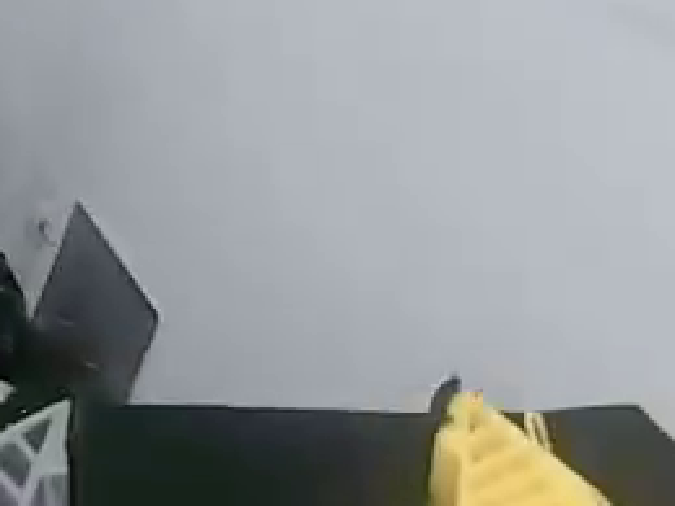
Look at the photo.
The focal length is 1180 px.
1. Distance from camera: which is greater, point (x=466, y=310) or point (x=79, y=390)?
point (x=79, y=390)
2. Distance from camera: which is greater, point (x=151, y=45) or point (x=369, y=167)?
point (x=151, y=45)
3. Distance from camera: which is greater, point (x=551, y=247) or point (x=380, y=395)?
point (x=380, y=395)
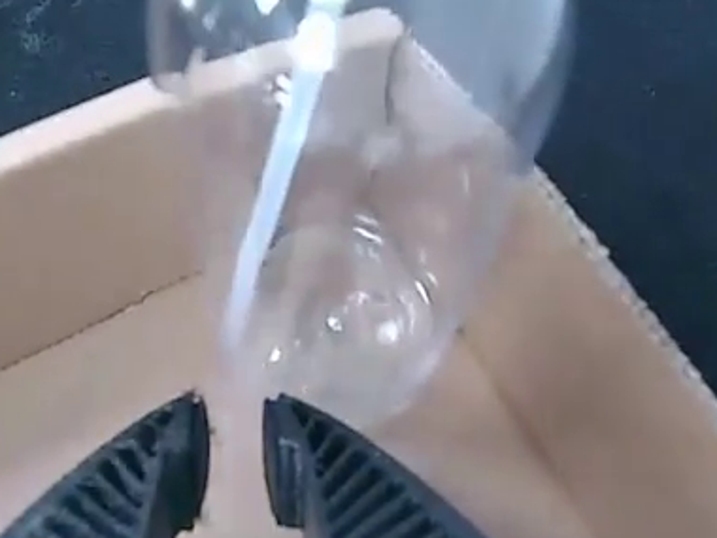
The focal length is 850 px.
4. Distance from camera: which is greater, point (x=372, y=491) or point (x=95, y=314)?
point (x=95, y=314)
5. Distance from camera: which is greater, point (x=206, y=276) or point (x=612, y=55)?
point (x=612, y=55)
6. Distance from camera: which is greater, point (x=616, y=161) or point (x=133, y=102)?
point (x=616, y=161)
